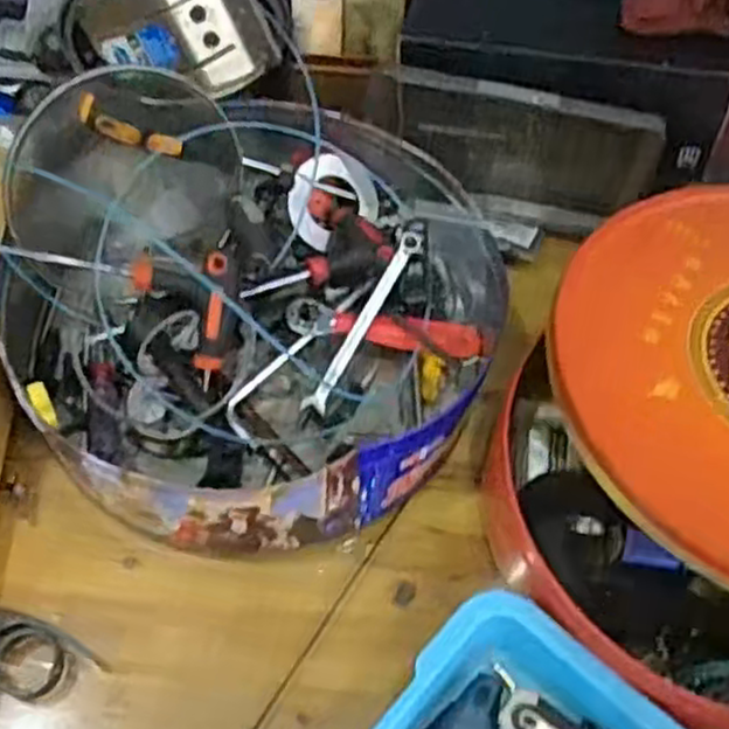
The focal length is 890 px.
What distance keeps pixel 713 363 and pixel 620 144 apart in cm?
17.9

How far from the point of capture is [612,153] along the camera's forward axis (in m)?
0.60

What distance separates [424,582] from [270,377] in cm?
15.9

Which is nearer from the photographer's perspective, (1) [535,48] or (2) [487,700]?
(2) [487,700]

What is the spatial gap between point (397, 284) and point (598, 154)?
0.524ft

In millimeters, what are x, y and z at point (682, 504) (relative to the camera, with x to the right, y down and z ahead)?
(153, 67, 433)

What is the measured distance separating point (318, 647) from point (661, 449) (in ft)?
0.73

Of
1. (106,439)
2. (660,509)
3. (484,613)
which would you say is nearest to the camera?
(660,509)

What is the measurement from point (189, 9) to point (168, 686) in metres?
0.45

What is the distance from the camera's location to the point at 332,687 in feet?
1.65

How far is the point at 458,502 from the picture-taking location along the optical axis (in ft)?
1.86

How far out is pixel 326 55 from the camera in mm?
624

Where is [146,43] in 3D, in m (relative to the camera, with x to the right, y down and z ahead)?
(-0.145, -0.214, 0.597)

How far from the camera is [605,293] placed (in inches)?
19.83

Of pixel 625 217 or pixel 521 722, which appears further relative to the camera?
pixel 625 217

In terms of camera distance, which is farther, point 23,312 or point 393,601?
point 23,312

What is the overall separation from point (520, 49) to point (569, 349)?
0.811 ft

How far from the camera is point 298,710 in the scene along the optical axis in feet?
1.62

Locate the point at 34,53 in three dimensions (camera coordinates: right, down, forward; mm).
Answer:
(-258, -243, 695)

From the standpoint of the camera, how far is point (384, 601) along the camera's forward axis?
0.53 meters

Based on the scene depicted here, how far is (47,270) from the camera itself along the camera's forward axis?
56.7 cm

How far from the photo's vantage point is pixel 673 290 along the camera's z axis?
51.2 centimetres

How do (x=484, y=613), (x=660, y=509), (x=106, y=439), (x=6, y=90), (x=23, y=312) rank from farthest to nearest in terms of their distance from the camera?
(x=6, y=90) → (x=23, y=312) → (x=106, y=439) → (x=484, y=613) → (x=660, y=509)
